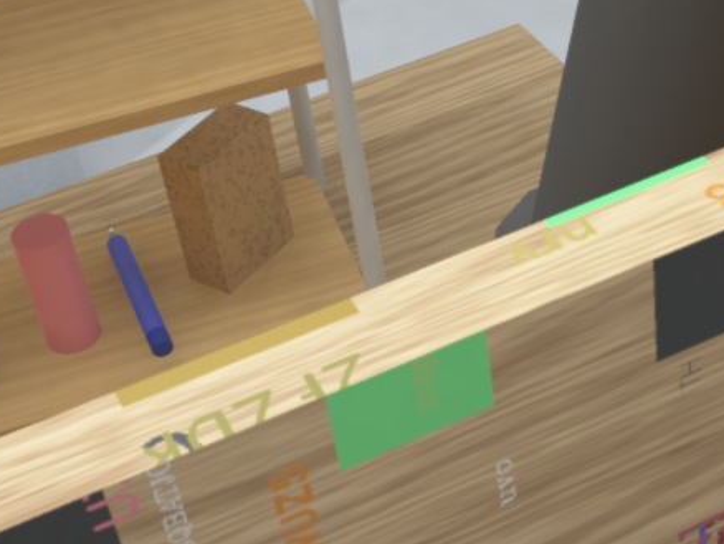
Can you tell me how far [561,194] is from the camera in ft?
1.772

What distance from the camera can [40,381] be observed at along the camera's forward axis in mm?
926

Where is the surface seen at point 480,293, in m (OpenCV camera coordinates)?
(0.020, 0.004, 0.277)

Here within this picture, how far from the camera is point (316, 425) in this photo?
0.871 feet

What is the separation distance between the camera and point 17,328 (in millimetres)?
965

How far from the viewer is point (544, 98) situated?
3.578 feet

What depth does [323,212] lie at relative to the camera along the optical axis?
3.313ft

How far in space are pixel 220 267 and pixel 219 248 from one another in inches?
0.56

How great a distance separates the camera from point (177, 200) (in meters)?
0.934

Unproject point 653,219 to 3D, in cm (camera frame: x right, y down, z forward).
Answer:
(5.2, -0.9, 28.5)

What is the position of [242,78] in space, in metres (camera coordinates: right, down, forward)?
(-0.060, -0.097, 0.811)

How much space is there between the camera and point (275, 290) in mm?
958

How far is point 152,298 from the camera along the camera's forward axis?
37.62 inches
